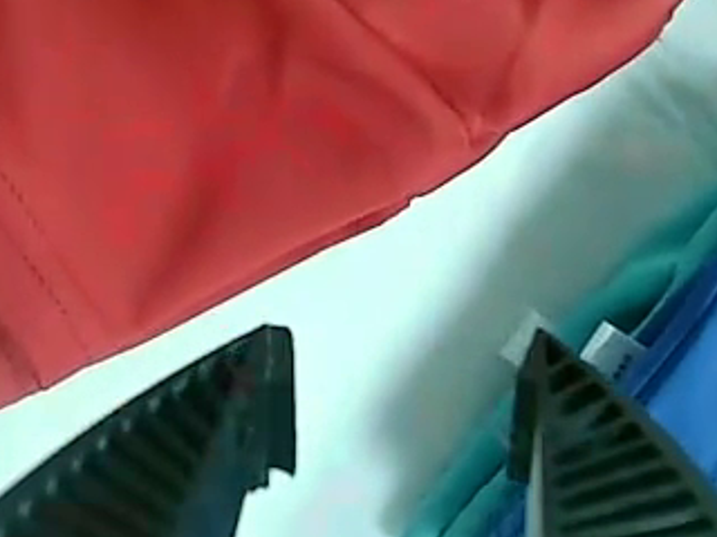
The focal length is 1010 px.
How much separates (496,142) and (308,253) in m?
0.047

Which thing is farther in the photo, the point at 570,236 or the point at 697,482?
the point at 570,236

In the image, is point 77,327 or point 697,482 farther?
point 77,327

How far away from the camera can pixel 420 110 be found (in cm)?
20.7

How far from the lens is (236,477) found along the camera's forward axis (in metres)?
0.119

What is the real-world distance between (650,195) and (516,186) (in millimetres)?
33

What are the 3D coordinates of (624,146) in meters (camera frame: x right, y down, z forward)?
(0.061, -0.028, 0.231)

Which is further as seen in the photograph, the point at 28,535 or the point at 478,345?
the point at 478,345

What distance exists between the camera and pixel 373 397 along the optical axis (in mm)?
226

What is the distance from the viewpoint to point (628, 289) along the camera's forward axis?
0.222 m

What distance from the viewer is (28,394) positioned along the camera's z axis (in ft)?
0.668

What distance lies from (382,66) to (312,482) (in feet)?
0.303

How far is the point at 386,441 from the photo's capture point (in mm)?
228

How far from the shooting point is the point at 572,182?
0.753ft

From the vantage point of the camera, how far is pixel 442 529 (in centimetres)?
22.6

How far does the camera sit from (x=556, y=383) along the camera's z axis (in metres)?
0.121

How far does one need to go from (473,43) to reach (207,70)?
2.19 inches

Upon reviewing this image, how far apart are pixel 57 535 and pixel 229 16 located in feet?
0.426

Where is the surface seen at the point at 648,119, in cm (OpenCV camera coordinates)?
(6.7, -3.4, 23.1)

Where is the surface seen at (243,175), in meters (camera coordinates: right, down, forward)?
(-0.024, -0.019, 0.208)

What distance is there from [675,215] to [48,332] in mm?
142
